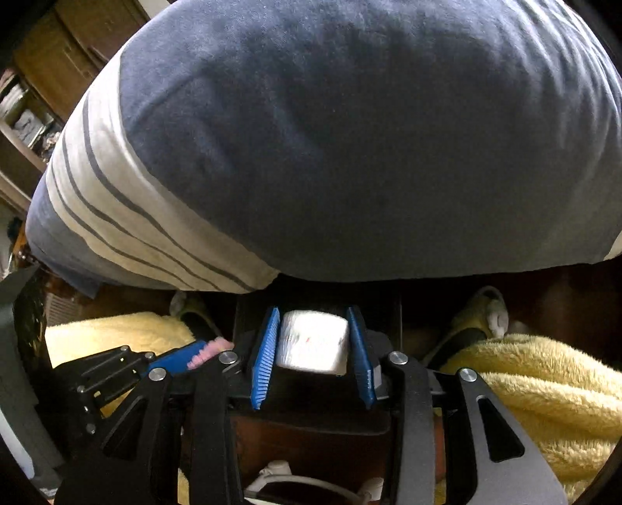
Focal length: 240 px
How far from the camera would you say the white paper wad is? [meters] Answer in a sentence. It's about 0.096 metres away.
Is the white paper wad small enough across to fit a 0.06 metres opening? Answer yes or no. Yes
